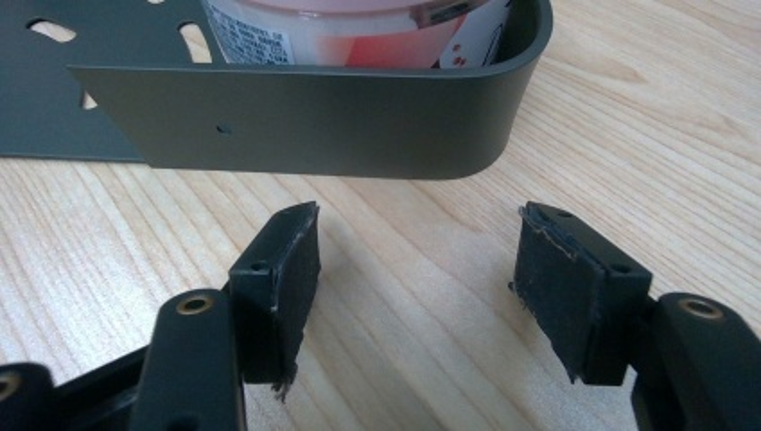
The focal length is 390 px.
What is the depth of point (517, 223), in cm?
11.7
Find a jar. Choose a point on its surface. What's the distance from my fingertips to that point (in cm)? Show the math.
Where the fingertips would meet: pixel (410, 237), depth ≈ 11.2 cm
Jar: pixel (352, 33), depth ≈ 8.6 cm
Forward = object depth − fingertip depth = 8.6 − 11.2 = -2.6 cm
Right of the fingertips ≈ -1.5 cm
Down from the fingertips ≈ -4.7 cm
Total distance = √(forward² + right² + down²) = √((-2.6)² + (-1.5)² + (-4.7)²) = 5.6 cm
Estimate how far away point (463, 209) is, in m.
0.119
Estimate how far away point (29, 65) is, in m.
0.153
